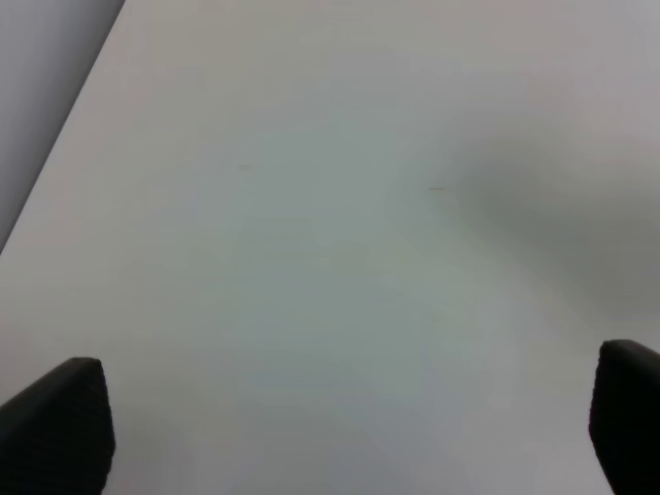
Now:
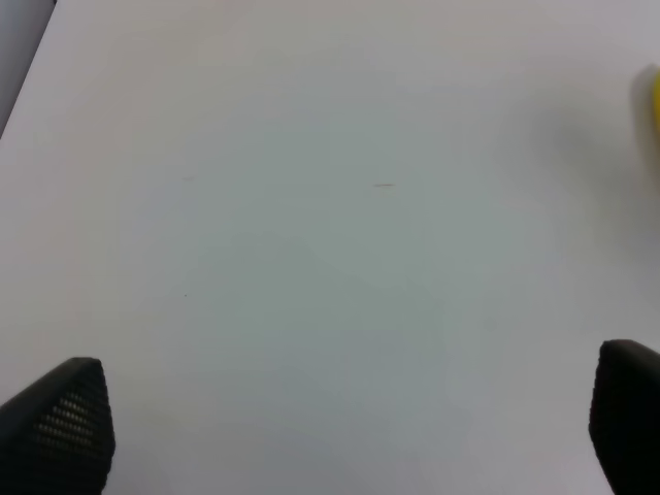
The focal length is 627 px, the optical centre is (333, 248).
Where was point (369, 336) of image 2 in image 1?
[412, 338]
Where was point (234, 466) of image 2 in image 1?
[268, 452]
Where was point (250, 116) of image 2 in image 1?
[311, 107]
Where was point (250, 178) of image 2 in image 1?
[306, 170]
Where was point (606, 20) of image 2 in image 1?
out of view
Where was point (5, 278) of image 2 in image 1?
[64, 247]
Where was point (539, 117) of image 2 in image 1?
[606, 131]
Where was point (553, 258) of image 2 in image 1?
[608, 276]
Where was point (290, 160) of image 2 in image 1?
[347, 155]
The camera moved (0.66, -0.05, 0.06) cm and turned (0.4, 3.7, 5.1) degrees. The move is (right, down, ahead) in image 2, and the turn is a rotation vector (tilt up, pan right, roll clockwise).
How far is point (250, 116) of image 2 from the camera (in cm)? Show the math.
Same point in image 1: (311, 107)
Lens distortion: small
Without the rotation = (311, 107) rotated by (-0.4, -3.7, -5.1) degrees = (258, 115)
Shift in x = 258 - 250 = 8 px, too small to triangulate
Estimated depth ≈ 49.4 cm
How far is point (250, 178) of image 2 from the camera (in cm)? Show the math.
Same point in image 1: (306, 170)
Lens distortion: small
Without the rotation = (306, 170) rotated by (-0.4, -3.7, -5.1) degrees = (259, 179)
Shift in x = 259 - 250 = 9 px, too small to triangulate
Estimated depth ≈ 46.3 cm
